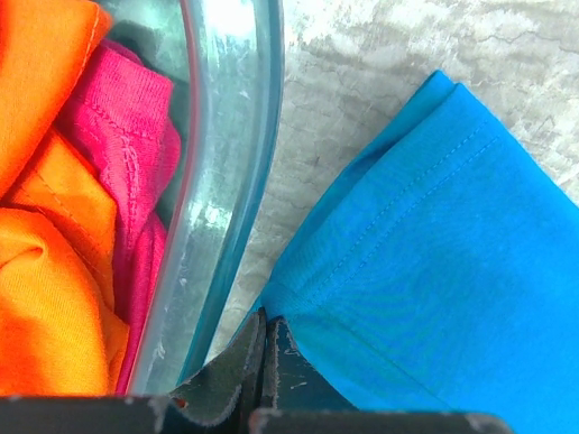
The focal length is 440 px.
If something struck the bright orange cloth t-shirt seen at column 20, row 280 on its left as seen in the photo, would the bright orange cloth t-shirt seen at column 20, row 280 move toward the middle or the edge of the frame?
The middle
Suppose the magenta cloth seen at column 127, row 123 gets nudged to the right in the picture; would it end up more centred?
Yes
